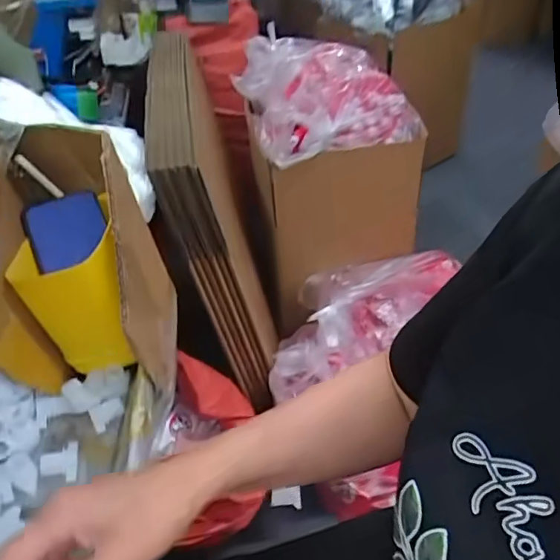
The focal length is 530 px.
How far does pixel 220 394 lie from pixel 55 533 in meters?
0.75

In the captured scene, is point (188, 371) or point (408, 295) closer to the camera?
point (188, 371)

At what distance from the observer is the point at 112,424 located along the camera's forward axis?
507mm

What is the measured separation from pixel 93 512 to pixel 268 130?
104.5 cm

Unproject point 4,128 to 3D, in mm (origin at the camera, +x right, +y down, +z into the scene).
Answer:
(-276, -152, 527)

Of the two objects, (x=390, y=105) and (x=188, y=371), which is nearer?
(x=188, y=371)

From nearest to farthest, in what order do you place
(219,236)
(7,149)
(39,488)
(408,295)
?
(39,488)
(7,149)
(219,236)
(408,295)

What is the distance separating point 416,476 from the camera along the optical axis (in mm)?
277

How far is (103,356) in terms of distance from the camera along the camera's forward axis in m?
0.53

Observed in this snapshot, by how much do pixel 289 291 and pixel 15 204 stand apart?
3.633 feet

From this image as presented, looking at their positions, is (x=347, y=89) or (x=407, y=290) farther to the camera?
(x=347, y=89)

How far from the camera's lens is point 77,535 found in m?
0.30

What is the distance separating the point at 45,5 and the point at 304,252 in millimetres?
847

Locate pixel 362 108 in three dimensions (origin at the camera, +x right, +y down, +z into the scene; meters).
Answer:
(0.202, -0.417, 1.279)

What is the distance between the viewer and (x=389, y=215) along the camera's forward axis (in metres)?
1.48

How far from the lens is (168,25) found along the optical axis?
1630 millimetres

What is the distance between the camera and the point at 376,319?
3.551 ft

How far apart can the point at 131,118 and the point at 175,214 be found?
79.2 centimetres

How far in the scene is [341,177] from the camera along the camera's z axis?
4.321ft

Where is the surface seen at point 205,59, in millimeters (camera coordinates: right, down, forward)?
(-242, -715, 1700)

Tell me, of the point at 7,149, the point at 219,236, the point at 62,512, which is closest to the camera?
the point at 62,512

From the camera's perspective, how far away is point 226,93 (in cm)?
185.6

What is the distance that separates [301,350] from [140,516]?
776mm
